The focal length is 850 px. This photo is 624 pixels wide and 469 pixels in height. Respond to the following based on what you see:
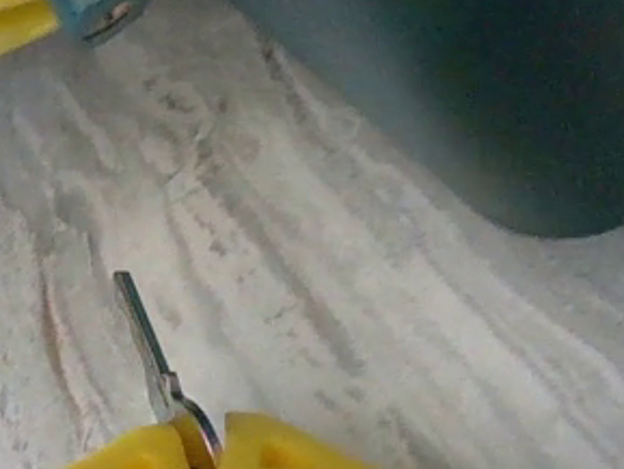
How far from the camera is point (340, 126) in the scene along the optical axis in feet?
0.388

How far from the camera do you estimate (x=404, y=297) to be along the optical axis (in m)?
0.107

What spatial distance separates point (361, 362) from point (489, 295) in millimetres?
18

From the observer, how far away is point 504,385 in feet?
0.325

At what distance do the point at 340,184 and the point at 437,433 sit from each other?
0.113 feet

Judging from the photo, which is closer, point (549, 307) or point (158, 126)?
point (549, 307)

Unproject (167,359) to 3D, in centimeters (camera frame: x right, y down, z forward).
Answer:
(-2.1, 1.8, 12.3)

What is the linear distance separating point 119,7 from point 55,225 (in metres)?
0.058

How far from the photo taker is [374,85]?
71 millimetres

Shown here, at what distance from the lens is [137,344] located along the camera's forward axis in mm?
124

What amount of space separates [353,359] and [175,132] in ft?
0.158

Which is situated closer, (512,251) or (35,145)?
(512,251)

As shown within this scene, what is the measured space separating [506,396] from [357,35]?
5.2 cm

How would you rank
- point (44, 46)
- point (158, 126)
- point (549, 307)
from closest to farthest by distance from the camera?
point (549, 307) < point (158, 126) < point (44, 46)

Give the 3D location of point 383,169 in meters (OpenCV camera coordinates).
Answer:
(0.009, -0.009, 0.113)

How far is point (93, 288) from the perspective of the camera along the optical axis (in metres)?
0.134

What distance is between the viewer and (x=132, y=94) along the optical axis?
0.141 meters

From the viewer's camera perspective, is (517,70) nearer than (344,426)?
Yes

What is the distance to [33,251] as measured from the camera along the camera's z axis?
143mm

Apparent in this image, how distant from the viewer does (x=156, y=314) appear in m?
0.126

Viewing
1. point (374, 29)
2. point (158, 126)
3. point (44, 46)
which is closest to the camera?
point (374, 29)

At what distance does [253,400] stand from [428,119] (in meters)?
0.056

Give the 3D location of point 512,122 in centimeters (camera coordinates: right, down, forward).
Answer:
(1.6, -0.9, 6.9)
